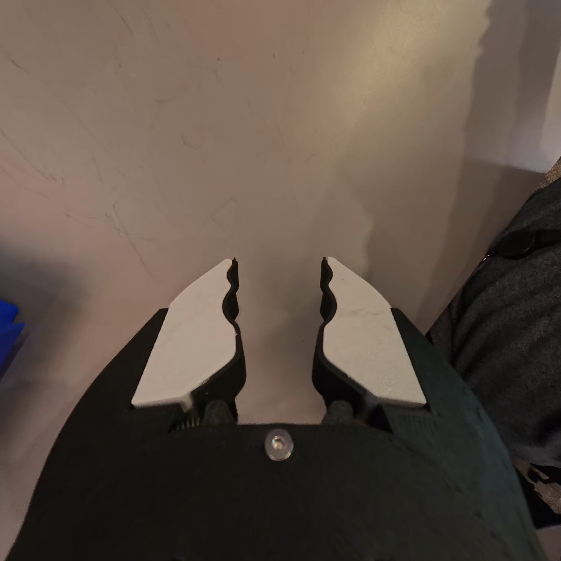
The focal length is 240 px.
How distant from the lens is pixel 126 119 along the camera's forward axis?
171mm

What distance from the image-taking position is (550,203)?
25.0cm

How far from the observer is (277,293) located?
0.23 metres

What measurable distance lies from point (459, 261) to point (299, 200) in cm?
20.2

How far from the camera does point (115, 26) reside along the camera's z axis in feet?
0.52

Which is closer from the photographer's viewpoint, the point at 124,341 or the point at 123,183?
the point at 123,183

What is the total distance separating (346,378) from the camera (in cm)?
6.5

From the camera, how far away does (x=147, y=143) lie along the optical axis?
0.18m

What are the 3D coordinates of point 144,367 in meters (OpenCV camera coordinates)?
(-0.040, 0.025, 0.069)

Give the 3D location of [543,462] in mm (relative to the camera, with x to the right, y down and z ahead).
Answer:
(285, 198, 255)

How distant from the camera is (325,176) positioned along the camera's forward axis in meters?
0.21

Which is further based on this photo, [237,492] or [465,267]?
[465,267]

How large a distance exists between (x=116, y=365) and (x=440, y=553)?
83 mm

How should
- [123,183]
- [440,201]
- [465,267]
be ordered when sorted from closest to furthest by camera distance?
[123,183] → [440,201] → [465,267]

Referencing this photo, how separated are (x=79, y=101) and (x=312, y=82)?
0.570 ft

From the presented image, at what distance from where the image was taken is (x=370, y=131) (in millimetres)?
215

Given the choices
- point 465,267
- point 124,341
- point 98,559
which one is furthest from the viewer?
point 465,267

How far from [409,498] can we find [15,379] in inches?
10.88

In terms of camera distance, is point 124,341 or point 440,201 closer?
point 124,341

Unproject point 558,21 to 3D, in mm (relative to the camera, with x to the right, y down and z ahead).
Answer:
(281, -262, 238)

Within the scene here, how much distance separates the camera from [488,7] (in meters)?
0.22

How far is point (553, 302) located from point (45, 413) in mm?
460

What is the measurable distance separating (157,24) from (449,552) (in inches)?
11.03
